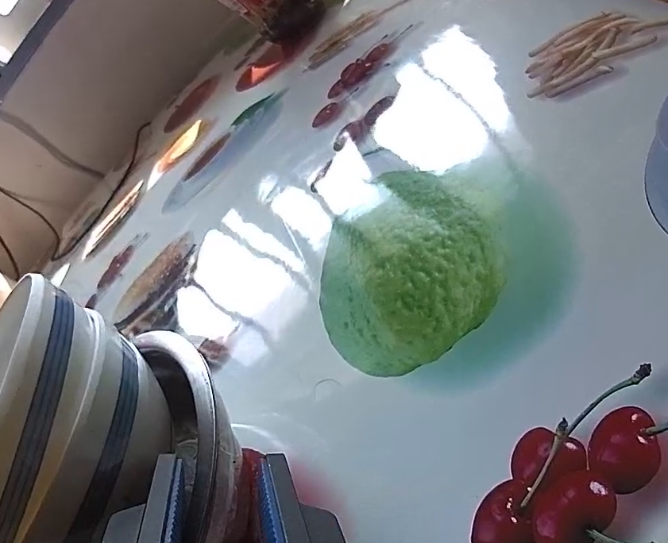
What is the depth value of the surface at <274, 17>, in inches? I'd say 15.0 in.
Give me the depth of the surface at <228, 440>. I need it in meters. I'd estimate 0.122 m.
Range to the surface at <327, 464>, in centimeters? Around 13.6 cm.
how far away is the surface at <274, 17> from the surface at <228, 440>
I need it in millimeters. I'd say 372 mm.
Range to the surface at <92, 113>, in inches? Somewhere near 24.4 in.
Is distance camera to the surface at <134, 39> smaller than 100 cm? Yes.
